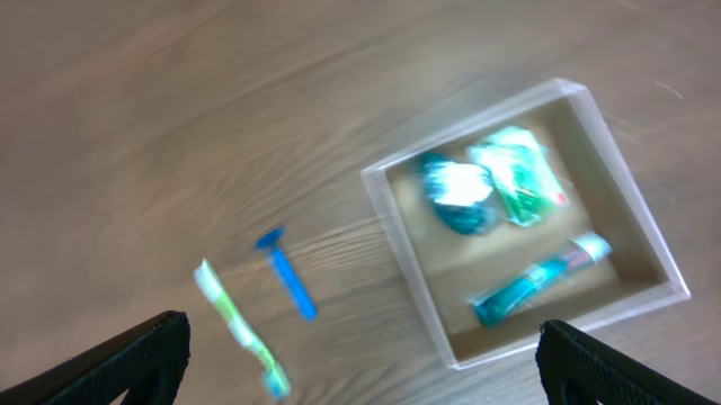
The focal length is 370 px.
Q1. So how far away from us is pixel column 169, row 176 in this picture? Use cm. Answer in JSON.
A1. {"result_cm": 48.9}

Q2. Say whether pixel column 363, row 114 is located less than 30cm from the camera that shot this. Answer in JSON.
A2. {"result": false}

Q3. Would you say pixel column 50, row 375 is behind pixel column 368, row 123, depth-wise, from the camera's view? Answer in JSON.
A3. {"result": false}

Q4. depth of pixel column 550, row 99
Use cm. Answer in JSON.
A4. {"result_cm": 31.2}

Q5. How much distance separates the camera from pixel column 49, row 243? Use cm. Answer in JSON.
A5. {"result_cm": 51.8}

